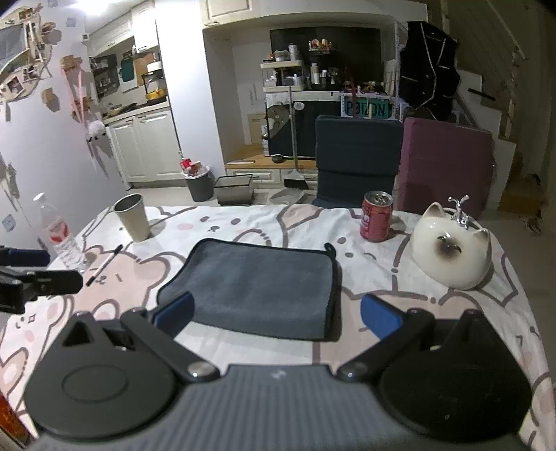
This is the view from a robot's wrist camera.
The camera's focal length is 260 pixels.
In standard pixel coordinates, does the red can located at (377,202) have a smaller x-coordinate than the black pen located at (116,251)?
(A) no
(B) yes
(A) no
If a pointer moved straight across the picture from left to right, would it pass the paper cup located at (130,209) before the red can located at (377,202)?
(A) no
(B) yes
(B) yes
